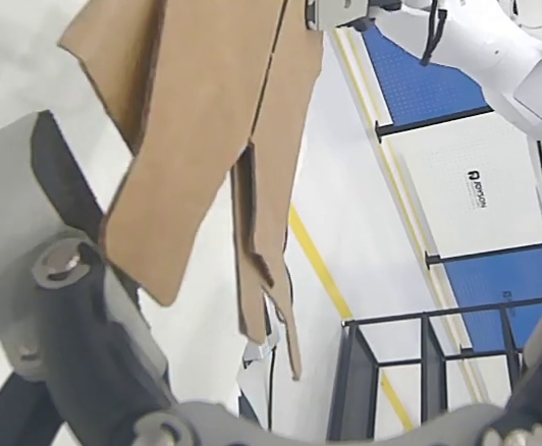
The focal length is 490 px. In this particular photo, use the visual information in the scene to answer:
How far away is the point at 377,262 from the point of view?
2.99 m

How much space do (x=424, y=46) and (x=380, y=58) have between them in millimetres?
3045

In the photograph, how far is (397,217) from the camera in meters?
3.60

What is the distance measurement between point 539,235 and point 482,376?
1.34 metres

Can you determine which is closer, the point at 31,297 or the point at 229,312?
the point at 31,297

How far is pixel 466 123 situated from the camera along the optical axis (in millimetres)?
3342

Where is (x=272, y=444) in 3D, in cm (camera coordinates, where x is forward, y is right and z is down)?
(6.7, 0.0, 2.7)

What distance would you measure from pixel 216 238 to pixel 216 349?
3.90 inches

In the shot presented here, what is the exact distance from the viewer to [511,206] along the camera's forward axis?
3.66m

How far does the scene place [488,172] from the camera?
353.3 cm

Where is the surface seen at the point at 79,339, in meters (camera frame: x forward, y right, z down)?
(0.075, -0.026, 0.016)

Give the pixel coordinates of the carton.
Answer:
(219,38)

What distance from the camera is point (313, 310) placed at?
2.15 metres

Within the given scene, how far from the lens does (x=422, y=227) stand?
4019 millimetres

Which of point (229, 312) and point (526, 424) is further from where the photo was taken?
point (229, 312)

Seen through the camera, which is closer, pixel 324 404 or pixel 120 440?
pixel 120 440

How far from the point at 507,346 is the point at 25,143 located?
7.068ft

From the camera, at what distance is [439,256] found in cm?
408.5
